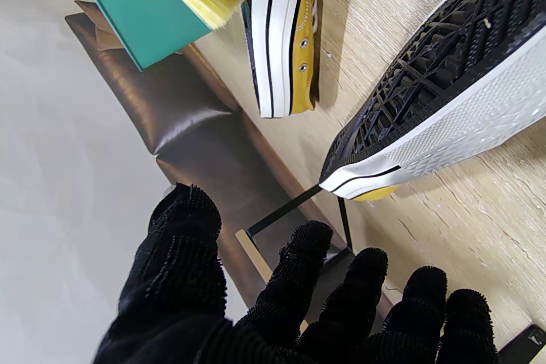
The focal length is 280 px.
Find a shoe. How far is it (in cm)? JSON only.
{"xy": [279, 19], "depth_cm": 21.1}
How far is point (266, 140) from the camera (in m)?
0.605
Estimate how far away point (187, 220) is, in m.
0.078
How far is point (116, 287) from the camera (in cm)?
48.9
